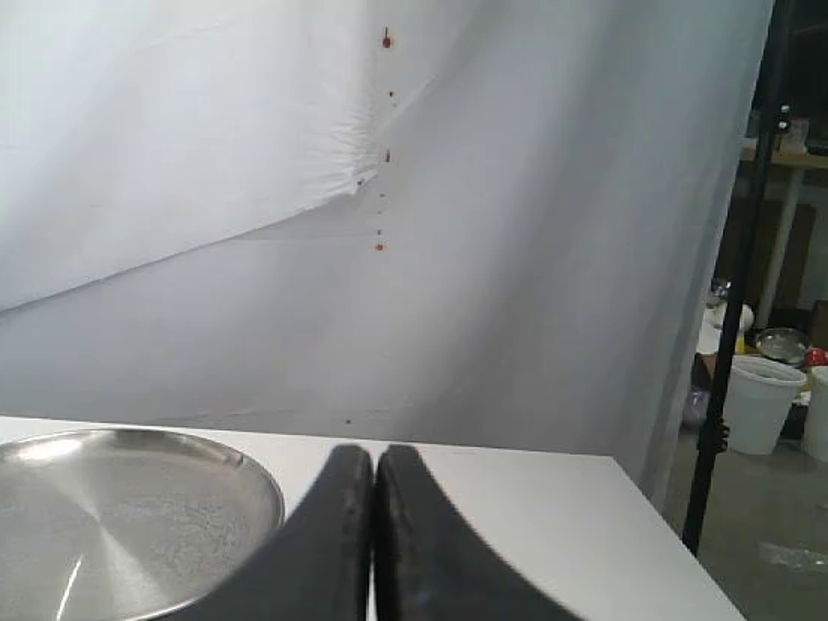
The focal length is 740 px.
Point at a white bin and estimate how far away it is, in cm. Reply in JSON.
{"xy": [764, 386], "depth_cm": 273.5}
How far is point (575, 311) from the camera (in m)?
1.007
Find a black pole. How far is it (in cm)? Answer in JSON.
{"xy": [780, 23], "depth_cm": 89.4}
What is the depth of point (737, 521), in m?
2.291
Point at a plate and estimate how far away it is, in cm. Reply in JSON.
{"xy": [74, 531], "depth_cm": 52.2}
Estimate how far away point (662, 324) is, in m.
1.022
